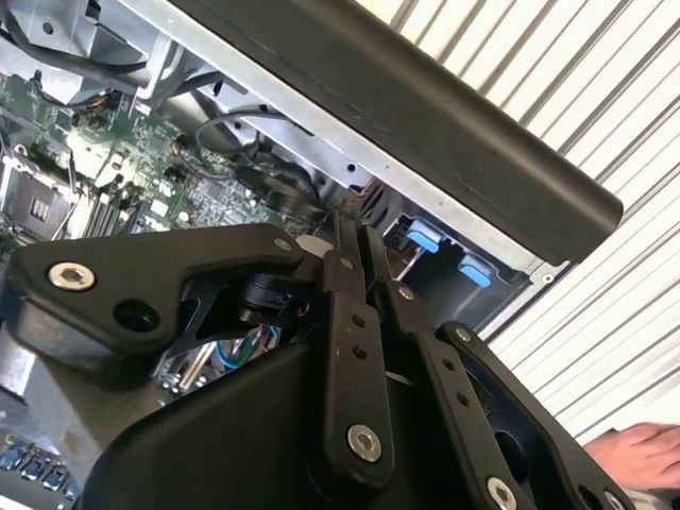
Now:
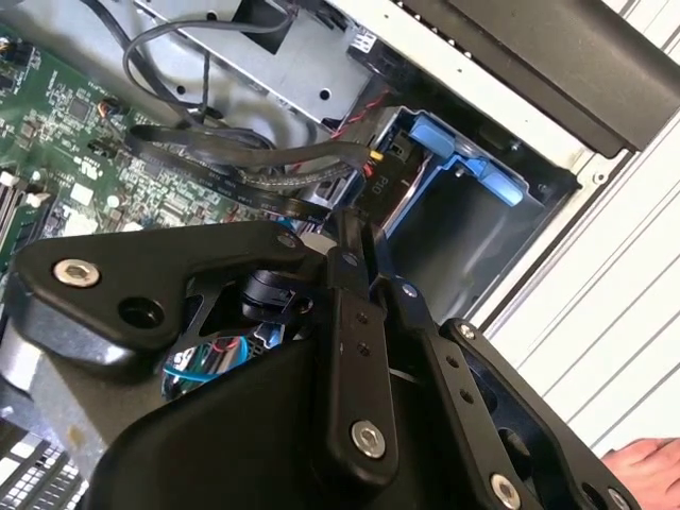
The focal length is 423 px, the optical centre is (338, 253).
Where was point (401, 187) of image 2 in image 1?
[401, 264]
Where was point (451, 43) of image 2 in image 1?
[433, 184]
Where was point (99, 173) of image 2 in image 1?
[172, 192]
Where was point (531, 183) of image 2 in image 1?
[500, 270]
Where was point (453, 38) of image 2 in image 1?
[434, 182]
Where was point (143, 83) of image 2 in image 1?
[207, 120]
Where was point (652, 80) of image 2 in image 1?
[591, 214]
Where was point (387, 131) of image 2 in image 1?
[391, 228]
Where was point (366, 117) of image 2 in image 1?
[383, 190]
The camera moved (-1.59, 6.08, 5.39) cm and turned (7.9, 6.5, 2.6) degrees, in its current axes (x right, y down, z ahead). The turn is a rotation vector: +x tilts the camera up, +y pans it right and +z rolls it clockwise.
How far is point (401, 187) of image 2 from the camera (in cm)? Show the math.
Same point in image 1: (401, 264)
Lens distortion: small
Without the rotation = (401, 264) rotated by (-7.9, -6.5, -2.6) degrees = (355, 321)
Parallax in y = 321 - 187 = 134 px
Pixels from centre = 321 - 253 = 68 px
Depth = (focal length * move down - pixels from centre * move ahead) / parallax = (423 * 6.08 - 68 * 5.39) / 134 = (2571.84 - 366.52) / 134 = 2205.32 / 134 = 16.5 cm
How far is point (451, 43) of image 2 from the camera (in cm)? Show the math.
Same point in image 1: (433, 184)
Lens distortion: small
Without the rotation = (433, 184) rotated by (-7.9, -6.5, -2.6) degrees = (381, 241)
Parallax in y = 241 - 43 = 198 px
Pixels from centre = 241 - 253 = -12 px
Depth = (focal length * move down - pixels from centre * move ahead) / parallax = (423 * 6.08 - (-12) * 5.39) / 198 = (2571.84 - (-64.68)) / 198 = 2636.52 / 198 = 13.3 cm
